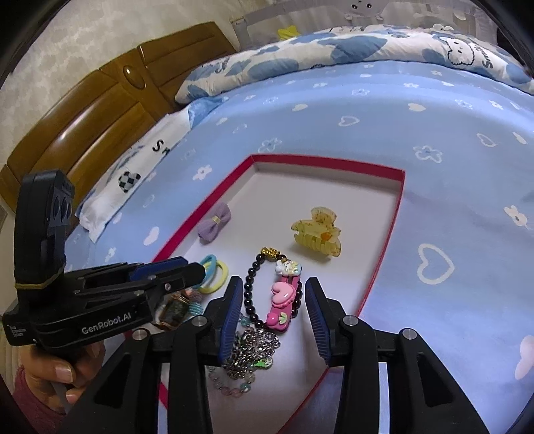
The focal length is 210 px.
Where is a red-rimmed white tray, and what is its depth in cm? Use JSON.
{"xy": [358, 245], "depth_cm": 16.5}
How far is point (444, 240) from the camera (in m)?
0.132
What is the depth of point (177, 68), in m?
0.839
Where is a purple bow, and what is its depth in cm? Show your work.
Location: (214, 224)
Edge pixels: (200, 237), (228, 206)
Size in the image = sqrt((228 - 200)^2 + (237 - 206)^2) = 42 px
Actual size ≈ 5.0 cm
Distance = focal length * actual size / size in the image = 210 * 5.0 / 42 = 25.0 cm
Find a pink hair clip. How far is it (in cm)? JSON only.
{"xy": [284, 300], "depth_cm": 13.9}
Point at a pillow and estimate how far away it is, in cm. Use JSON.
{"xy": [134, 174], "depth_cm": 50.6}
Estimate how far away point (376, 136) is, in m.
0.243
